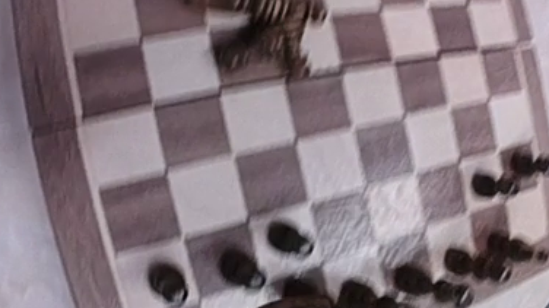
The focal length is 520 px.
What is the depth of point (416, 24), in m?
0.266
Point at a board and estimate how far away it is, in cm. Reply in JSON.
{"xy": [170, 156], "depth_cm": 21.7}
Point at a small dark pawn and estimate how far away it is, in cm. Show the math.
Pixel: (283, 237)
Edge pixels: (267, 229), (311, 251)
Size in pixels = √((311 - 267)² + (251 - 229)²) = 49 px
Physical size ≈ 2.3 cm
Depth = focal length · physical size / size in pixels = 520 · 2.3 / 49 = 24.4 cm
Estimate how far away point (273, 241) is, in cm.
23.2
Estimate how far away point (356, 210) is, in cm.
25.2
